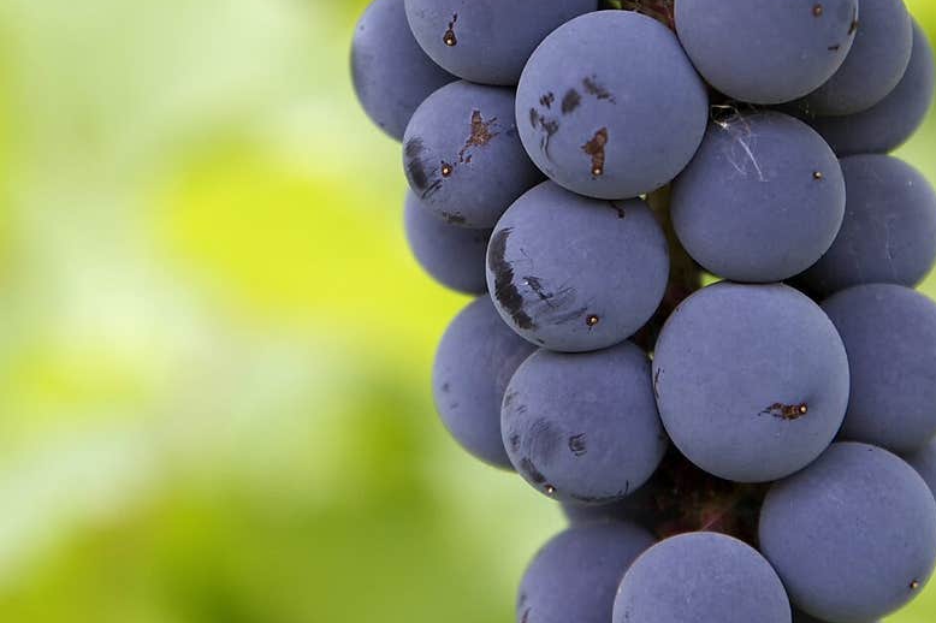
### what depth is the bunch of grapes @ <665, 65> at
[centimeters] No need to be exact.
Roughly 22 centimeters.

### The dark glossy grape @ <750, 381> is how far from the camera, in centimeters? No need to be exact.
About 23 centimeters from the camera.

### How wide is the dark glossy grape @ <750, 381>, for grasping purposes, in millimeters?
It's about 17 millimeters across.

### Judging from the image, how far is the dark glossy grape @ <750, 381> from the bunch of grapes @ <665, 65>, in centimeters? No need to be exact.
3 centimeters or so.

